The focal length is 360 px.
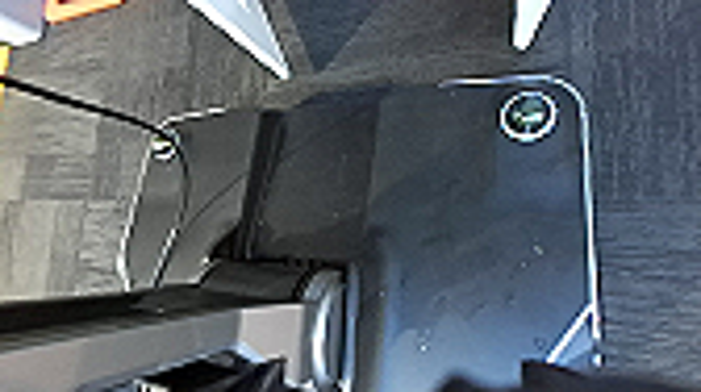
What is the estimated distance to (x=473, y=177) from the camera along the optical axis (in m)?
0.417

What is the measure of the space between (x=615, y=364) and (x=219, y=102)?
38.81 inches

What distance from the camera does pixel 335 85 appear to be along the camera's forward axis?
2.728 ft

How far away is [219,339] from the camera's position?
0.268 meters

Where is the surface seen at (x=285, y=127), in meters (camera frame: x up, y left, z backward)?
(0.118, 0.089, -0.597)

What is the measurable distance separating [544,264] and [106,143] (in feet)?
3.860

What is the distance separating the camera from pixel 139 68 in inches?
42.96

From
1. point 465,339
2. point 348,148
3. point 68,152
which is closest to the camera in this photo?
point 465,339

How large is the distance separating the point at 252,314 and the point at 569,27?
0.730 meters

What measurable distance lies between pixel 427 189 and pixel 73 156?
118.4 centimetres

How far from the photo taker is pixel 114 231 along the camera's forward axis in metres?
1.021

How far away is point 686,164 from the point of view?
56.3 cm

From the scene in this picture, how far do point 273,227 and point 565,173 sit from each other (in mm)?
374

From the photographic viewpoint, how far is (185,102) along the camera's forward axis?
100.0cm

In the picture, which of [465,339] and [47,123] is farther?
[47,123]

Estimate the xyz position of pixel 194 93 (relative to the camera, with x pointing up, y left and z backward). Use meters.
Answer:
(0.287, 0.399, -0.993)

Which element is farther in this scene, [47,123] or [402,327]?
[47,123]

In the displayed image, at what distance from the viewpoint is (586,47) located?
642 millimetres

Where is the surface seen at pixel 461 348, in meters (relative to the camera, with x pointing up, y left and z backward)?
(-0.155, -0.125, -0.377)

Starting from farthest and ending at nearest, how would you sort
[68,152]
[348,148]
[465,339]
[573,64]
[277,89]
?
[68,152] → [277,89] → [573,64] → [348,148] → [465,339]

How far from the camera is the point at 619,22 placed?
62.7 centimetres

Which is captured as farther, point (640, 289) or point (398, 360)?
point (640, 289)

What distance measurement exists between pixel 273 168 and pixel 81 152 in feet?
2.942
